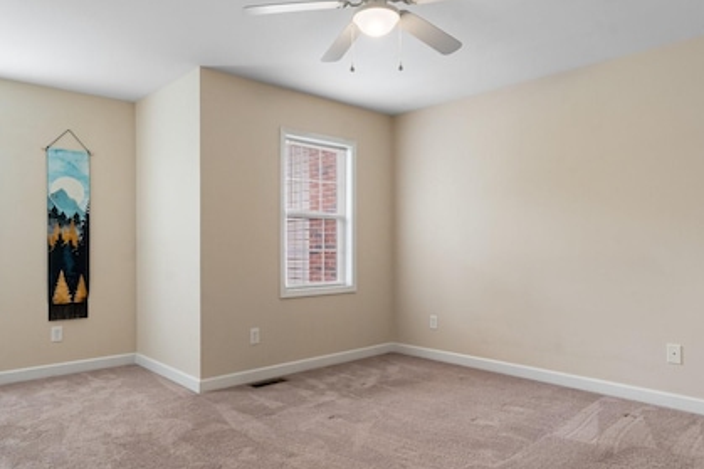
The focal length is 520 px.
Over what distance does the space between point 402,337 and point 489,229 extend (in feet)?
5.01

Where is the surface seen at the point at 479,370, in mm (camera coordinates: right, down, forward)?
(1158, 1233, 4592)

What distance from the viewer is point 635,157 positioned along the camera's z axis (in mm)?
3716

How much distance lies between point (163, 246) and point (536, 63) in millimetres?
3386

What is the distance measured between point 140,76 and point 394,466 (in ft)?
11.5

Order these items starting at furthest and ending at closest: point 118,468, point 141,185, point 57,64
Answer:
point 141,185, point 57,64, point 118,468

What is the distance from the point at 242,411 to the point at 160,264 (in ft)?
5.48

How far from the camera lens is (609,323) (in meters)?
3.83

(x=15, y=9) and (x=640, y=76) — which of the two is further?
(x=640, y=76)

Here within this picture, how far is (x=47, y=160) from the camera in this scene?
14.7 feet

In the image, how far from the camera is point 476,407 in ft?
11.7

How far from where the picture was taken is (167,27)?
3.31m

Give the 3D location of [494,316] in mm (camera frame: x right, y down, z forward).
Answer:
(1284, 741, 4565)

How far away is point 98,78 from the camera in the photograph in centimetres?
425

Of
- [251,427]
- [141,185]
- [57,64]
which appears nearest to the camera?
[251,427]

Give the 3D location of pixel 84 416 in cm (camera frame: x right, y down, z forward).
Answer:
(-177, 121, 343)

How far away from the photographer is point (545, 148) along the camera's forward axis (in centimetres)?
425

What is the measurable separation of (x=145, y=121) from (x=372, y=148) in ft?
7.13

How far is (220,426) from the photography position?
10.6 ft

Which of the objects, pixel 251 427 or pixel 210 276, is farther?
pixel 210 276

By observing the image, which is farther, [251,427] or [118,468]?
[251,427]

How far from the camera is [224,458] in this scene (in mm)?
2752

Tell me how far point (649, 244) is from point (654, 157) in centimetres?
62
